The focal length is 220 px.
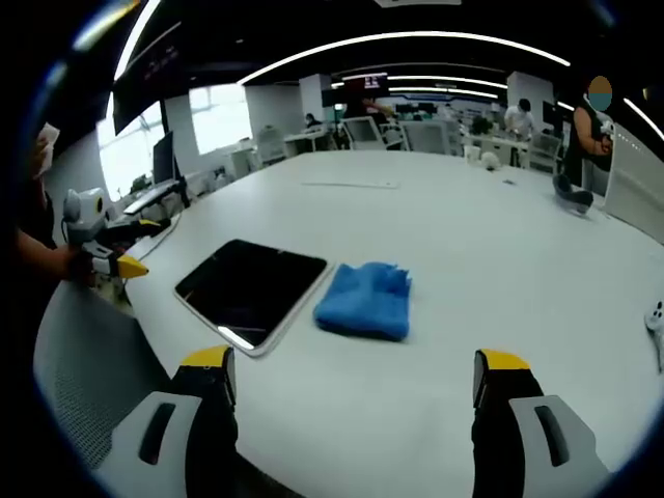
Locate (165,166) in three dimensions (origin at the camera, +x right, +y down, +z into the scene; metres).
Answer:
(-0.749, -0.369, 0.629)

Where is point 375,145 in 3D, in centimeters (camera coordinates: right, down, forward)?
(31.0, -110.6, 201.4)

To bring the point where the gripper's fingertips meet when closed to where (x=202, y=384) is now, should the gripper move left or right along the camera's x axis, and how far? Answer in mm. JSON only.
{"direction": "left", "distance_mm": 70}

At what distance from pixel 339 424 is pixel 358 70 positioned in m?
6.877

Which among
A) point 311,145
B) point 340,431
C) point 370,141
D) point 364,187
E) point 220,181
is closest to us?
point 340,431

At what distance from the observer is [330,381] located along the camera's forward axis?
0.165 m

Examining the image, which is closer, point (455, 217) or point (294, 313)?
point (294, 313)

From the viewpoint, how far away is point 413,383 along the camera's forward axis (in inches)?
6.07

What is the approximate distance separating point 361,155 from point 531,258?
917mm

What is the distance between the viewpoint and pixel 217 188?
4075 millimetres

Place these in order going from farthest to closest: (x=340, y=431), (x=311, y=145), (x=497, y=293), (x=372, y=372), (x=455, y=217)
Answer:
(x=311, y=145) → (x=455, y=217) → (x=497, y=293) → (x=372, y=372) → (x=340, y=431)

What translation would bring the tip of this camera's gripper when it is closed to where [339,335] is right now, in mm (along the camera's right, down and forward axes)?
(-16, 24, 77)

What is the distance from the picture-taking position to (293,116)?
221.59 inches

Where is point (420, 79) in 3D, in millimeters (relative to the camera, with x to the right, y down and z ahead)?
(1975, -4550, 4062)

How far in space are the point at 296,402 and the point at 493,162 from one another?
1005 millimetres

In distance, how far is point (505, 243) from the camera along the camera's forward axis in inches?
11.65

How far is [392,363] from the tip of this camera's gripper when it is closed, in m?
0.069

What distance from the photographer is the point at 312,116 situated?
448.9 centimetres

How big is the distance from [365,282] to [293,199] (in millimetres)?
389

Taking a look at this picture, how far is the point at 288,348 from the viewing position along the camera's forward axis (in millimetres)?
197

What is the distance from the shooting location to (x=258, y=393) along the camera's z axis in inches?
6.12

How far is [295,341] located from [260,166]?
11.831ft

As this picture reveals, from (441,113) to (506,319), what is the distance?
550.5 centimetres

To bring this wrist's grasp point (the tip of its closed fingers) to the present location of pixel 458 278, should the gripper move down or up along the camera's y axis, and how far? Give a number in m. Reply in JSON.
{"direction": "up", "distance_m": 0.025}

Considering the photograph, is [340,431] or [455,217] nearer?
[340,431]

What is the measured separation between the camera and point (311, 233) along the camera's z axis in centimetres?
37.9

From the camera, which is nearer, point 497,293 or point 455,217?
point 497,293
